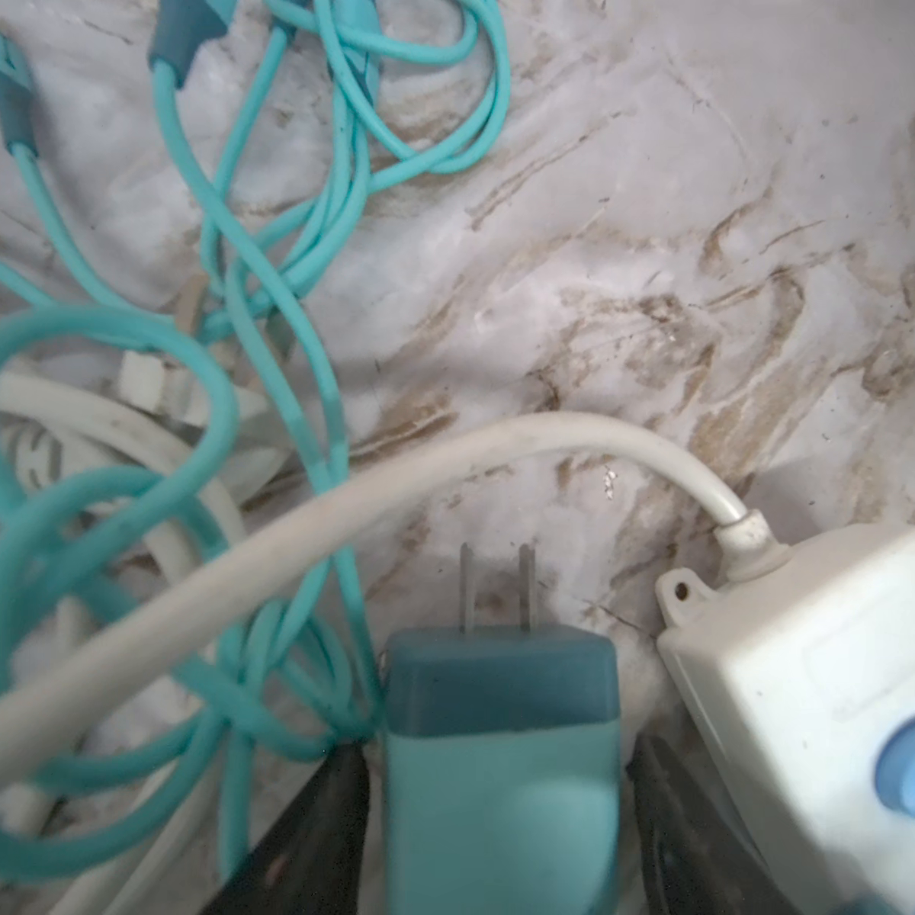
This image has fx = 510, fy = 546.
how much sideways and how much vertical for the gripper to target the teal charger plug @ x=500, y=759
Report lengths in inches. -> right: 0.0 / up: 0.6
